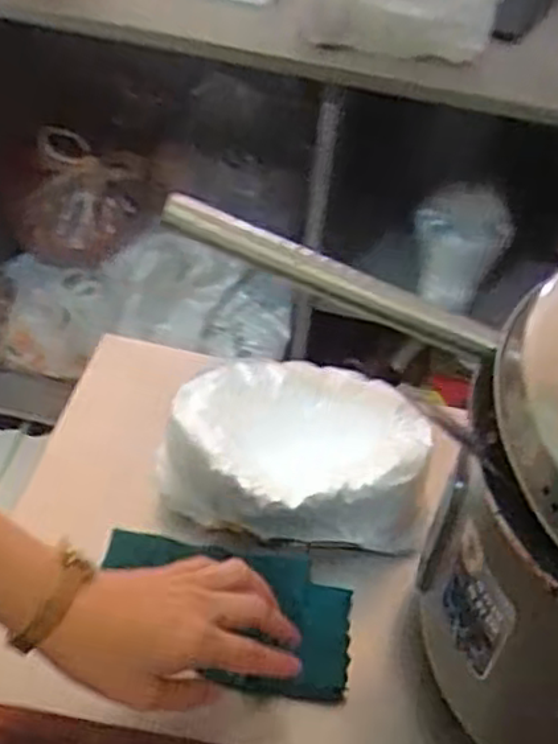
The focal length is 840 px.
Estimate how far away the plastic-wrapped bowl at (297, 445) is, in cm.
62.1
